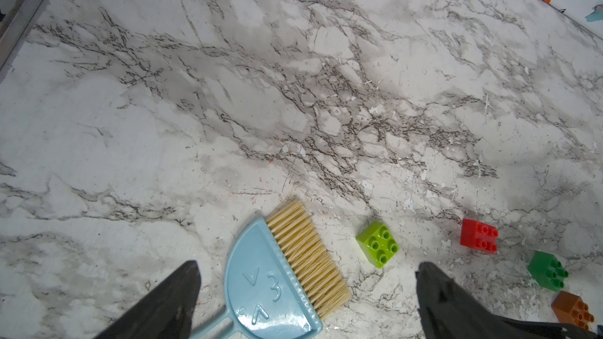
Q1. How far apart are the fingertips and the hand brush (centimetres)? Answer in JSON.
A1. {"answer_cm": 14.9}

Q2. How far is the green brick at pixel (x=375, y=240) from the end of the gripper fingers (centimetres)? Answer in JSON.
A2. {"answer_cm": 16.0}

